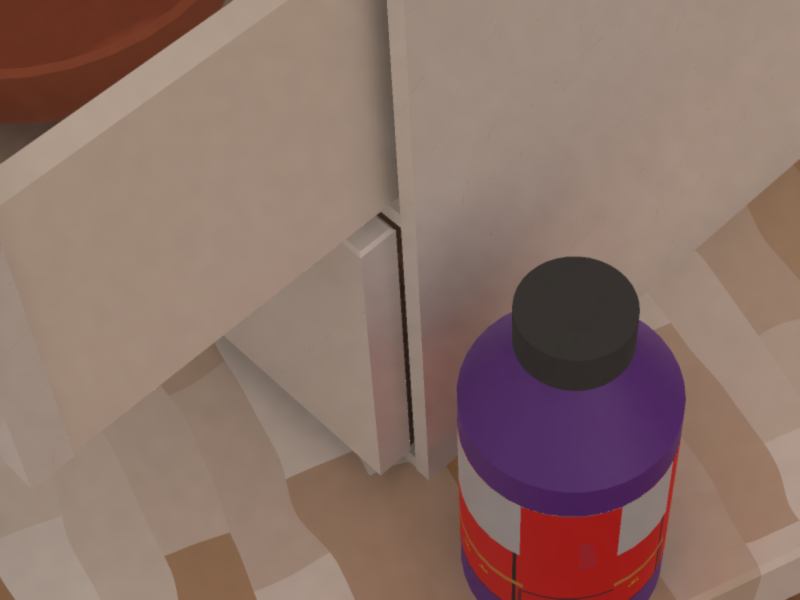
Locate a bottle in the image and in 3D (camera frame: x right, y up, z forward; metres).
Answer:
[567, 441], at (0.040, -0.034, 0.472)

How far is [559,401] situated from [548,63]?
0.08 meters

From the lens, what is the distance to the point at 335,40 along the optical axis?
42.2cm

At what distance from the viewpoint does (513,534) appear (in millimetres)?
503

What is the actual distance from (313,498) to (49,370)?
0.562 ft

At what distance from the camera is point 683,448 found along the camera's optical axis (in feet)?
1.91

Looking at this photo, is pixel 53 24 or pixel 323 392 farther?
pixel 323 392

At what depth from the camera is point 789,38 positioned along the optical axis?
0.57m

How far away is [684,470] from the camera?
57.7 centimetres

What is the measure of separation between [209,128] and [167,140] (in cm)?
1.2

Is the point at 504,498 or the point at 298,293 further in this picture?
the point at 298,293

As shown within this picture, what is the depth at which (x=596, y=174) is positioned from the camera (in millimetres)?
534

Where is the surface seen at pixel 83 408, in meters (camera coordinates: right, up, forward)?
(-0.070, -0.024, 0.437)

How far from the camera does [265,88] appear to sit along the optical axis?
1.356 feet

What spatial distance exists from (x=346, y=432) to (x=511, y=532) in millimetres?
83

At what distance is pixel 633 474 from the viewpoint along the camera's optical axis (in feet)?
1.57

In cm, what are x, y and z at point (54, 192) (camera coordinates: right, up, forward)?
(-6.7, 2.1, 38.2)

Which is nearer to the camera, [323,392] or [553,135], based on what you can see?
[553,135]
